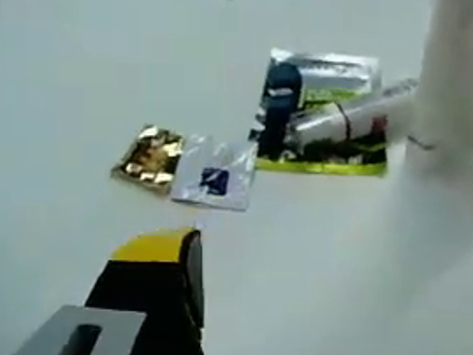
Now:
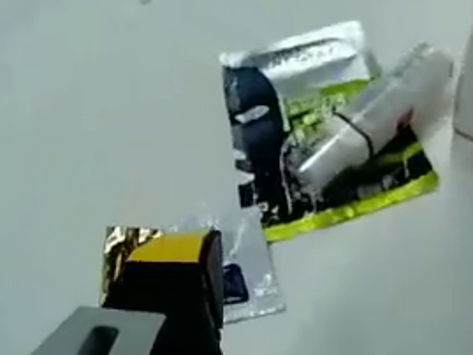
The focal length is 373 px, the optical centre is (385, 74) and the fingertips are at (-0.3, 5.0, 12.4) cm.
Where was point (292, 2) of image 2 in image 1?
[340, 31]
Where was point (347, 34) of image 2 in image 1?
[367, 64]
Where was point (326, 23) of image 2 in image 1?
[356, 53]
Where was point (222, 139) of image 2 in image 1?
[252, 99]
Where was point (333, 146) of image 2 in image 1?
[324, 122]
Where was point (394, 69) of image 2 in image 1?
[385, 89]
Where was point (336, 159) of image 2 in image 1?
[322, 131]
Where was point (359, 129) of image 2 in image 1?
[346, 118]
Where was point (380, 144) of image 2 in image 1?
[356, 134]
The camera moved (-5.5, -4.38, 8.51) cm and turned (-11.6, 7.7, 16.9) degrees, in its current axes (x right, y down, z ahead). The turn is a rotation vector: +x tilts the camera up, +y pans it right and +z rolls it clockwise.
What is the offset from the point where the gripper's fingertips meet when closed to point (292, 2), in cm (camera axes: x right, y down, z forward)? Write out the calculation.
Match in image 1: (340, 31)
Lens distortion: small
With the camera's turn undone = (340, 31) rotated by (11.6, -7.7, -16.9) degrees = (262, -26)
Disparity in x = 262 − 292 = -30 px
Pixels from centre = 262 − 385 = -123 px
Depth = (focal length × move right − pixels from centre × move ahead) / disparity = (373 × (-5.5) − (-123) × 8.51) / (-30) = (-2051.5 − (-1046.73)) / (-30) = -1004.77 / (-30) = 33.5 cm
Right of the camera ≈ -8.7 cm
Down from the camera ≈ -6.7 cm
Offset = (right, down, depth) − fingertips = (-8.7, -6.7, 33.5) − (-0.3, 5.0, 12.4) = (-8.4, -11.7, 21.1) cm
Between the fingers? no
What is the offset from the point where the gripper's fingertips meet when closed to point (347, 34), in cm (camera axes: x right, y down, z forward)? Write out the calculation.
Match in image 1: (367, 64)
Lens distortion: small
With the camera's turn undone = (367, 64) rotated by (11.6, -7.7, -16.9) degrees = (302, 1)
Disparity in x = 302 − 347 = -45 px
Pixels from centre = 302 − 385 = -83 px
Depth = (focal length × move right − pixels from centre × move ahead) / disparity = (373 × (-5.5) − (-83) × 8.51) / (-45) = (-2051.5 − (-706.33)) / (-45) = -1345.17 / (-45) = 29.9 cm
Right of the camera = (x − centre x) × depth / focal length = (347 − 385) × 29.9 / 373 = -3.0 cm
Down from the camera = (y − centre y) × depth / focal length = (34 − 74) × 29.9 / 373 = -3.2 cm
Offset = (right, down, depth) − fingertips = (-3.0, -3.2, 29.9) − (-0.3, 5.0, 12.4) = (-2.7, -8.2, 17.5) cm
Between the fingers? no
